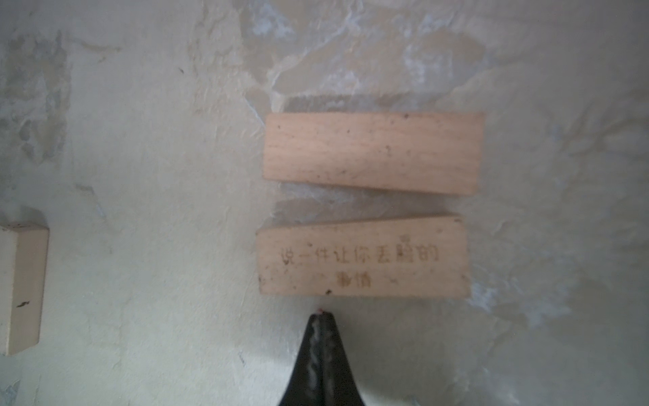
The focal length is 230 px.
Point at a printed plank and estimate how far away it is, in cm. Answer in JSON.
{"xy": [362, 259], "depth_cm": 8.0}
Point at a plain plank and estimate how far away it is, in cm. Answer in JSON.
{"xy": [372, 153], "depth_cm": 7.9}
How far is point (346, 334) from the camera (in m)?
0.097
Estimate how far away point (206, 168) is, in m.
0.116
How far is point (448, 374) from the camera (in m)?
0.086
